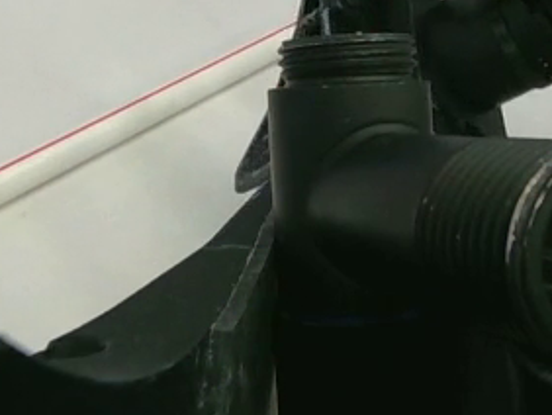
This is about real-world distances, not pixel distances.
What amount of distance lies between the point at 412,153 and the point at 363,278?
19 millimetres

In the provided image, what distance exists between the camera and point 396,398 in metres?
0.11

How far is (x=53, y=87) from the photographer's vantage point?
58.7 centimetres

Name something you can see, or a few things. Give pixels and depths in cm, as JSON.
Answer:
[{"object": "black T-shaped faucet", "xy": [445, 226], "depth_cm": 7.8}]

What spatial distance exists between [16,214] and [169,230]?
3.76 inches

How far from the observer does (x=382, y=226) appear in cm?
8.8

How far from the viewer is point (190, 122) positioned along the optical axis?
585 millimetres

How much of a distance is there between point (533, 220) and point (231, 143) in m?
0.52

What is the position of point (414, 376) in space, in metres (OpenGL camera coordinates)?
(0.019, -0.023, -0.107)

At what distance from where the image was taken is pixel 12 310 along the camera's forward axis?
467mm

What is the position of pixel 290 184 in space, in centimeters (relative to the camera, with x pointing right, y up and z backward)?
(0.2, 0.3, -10.7)

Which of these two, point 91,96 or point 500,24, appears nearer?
point 500,24

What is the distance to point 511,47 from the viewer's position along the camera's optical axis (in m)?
0.31

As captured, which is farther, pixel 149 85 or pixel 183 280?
pixel 149 85

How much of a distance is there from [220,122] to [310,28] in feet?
0.84

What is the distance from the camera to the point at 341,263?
102 mm

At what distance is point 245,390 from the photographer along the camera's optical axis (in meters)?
0.10

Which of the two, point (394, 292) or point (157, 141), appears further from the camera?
point (157, 141)
